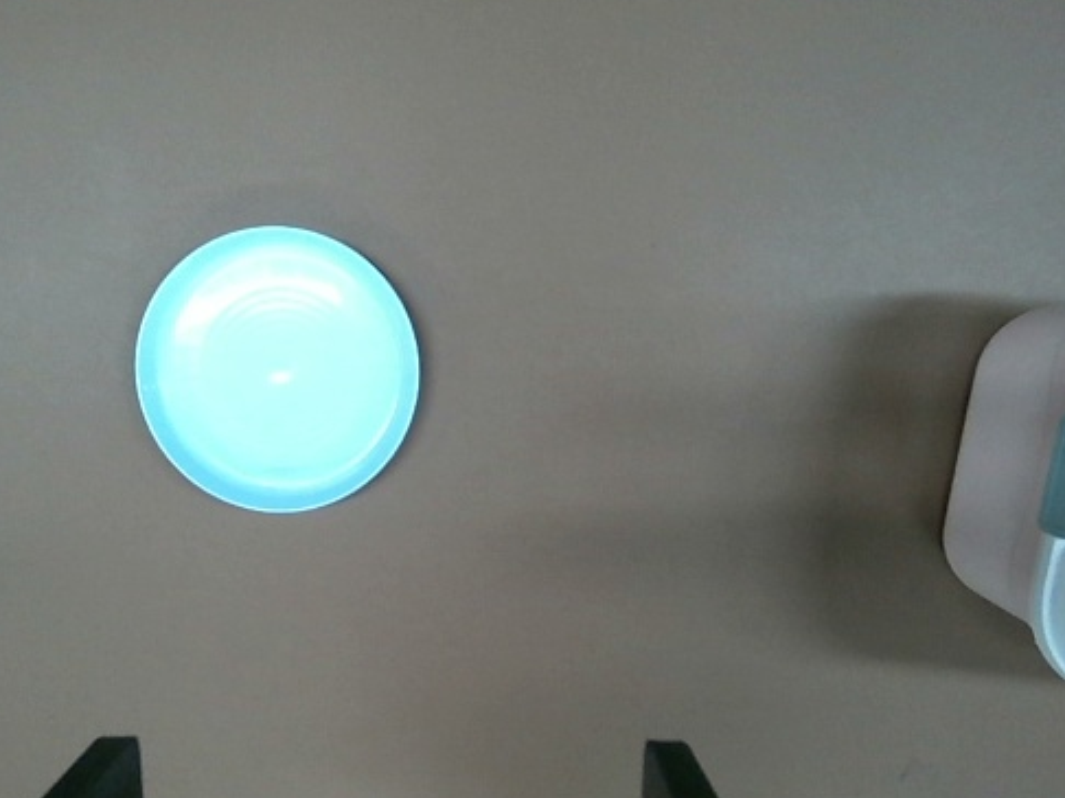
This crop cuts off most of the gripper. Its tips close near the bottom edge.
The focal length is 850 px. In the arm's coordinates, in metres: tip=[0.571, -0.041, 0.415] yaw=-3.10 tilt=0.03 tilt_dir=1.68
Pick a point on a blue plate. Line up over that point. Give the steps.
Blue plate: at (275, 347)
Where the gripper would land: (429, 487)
Gap right in the image ≈ -0.100 m
Gap up in the image ≈ 0.097 m
Image right, in the arm's axes = (cos(yaw), sin(yaw)) = (cos(-3.10), sin(-3.10)) = (-0.999, -0.042)
Image up, in the arm's axes = (-sin(yaw), cos(yaw)) = (0.042, -0.999)
Move = gap right × image right + gap up × image up = -0.100 × (-0.999, -0.042) + 0.097 × (0.042, -0.999) = (0.104, -0.093) m
New position = tip + move = (0.571, -0.041) + (0.104, -0.093) = (0.675, -0.134) m
Distance to move = √(0.104² + (-0.093)²) = 0.140 m
Lined up to begin with (within 0.02 m)? 0.140 ≥ 0.02, so no
